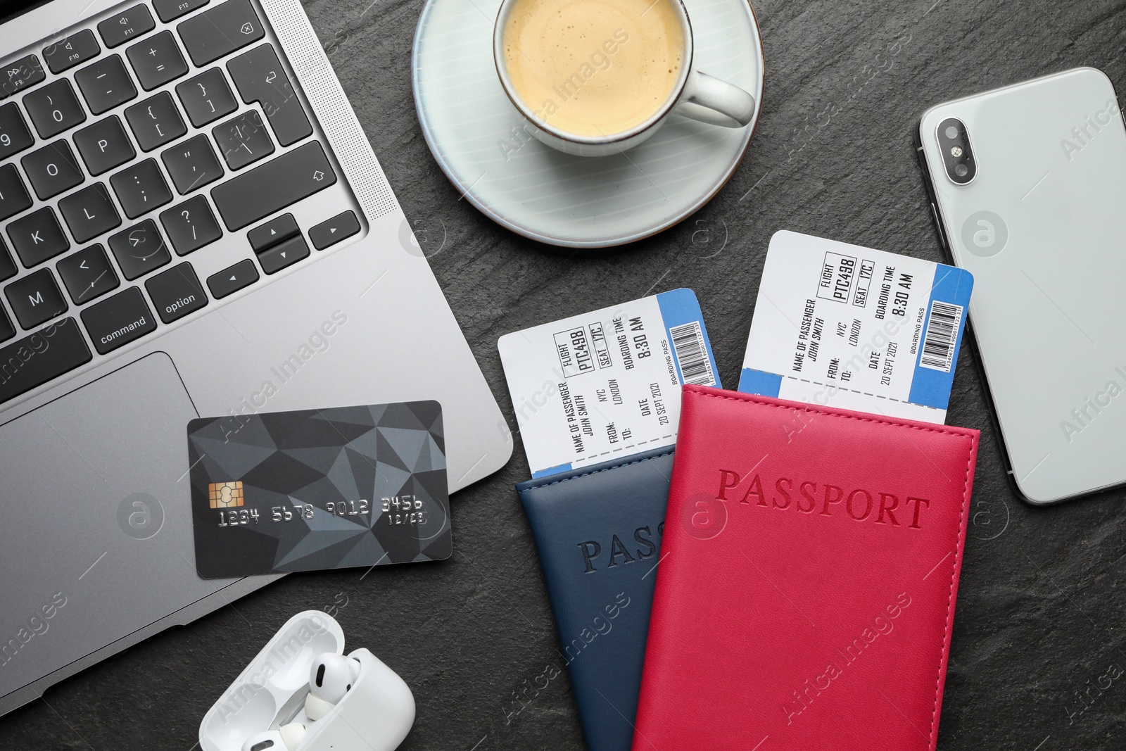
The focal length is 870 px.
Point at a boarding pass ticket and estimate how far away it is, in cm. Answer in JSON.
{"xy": [856, 329], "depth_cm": 30.8}
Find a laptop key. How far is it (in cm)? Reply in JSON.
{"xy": [273, 185], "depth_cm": 28.1}
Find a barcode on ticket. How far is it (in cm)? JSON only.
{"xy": [940, 336], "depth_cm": 30.7}
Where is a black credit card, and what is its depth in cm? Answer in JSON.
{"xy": [319, 489], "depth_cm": 29.5}
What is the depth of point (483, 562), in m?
0.309
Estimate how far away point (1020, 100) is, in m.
0.318
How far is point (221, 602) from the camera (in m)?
0.292
